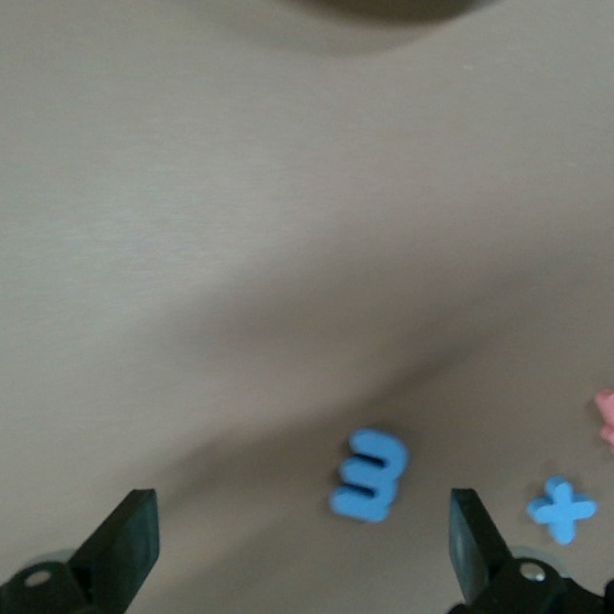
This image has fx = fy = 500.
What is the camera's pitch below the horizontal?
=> 84°
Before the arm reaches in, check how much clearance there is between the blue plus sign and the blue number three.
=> 2.5 inches
